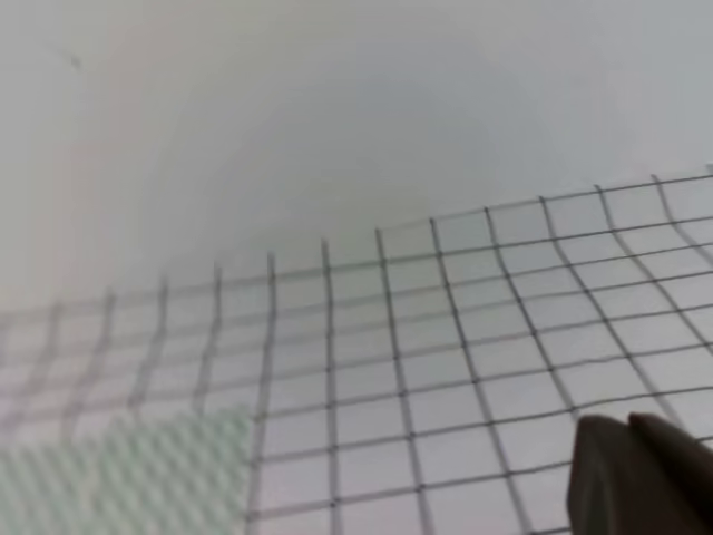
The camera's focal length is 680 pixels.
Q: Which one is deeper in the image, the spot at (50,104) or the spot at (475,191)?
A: the spot at (475,191)
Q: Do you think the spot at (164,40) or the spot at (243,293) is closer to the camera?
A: the spot at (164,40)
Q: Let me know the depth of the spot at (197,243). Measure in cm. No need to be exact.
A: 50 cm
